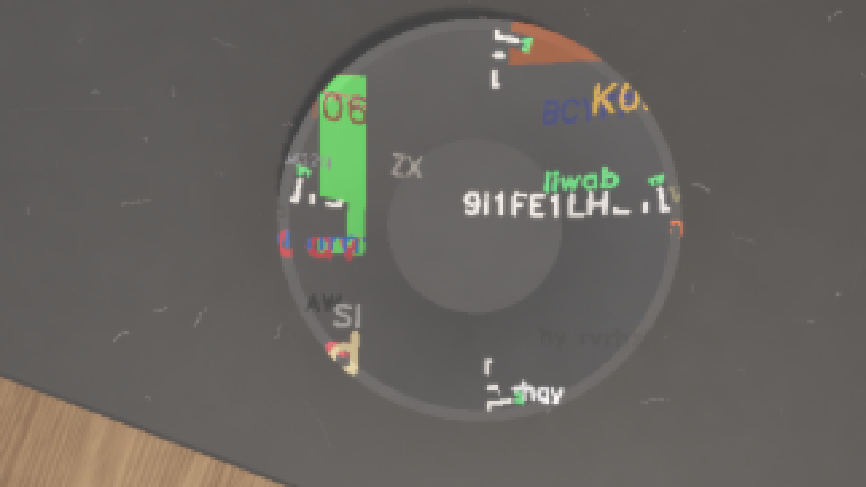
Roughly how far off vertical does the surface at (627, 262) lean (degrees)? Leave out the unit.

45

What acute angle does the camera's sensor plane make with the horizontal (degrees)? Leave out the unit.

4

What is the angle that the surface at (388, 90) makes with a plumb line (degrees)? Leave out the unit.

45

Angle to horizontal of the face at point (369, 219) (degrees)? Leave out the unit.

45

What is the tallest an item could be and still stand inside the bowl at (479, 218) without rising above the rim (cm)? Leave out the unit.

3

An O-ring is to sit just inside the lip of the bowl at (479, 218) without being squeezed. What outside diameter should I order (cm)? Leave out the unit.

12

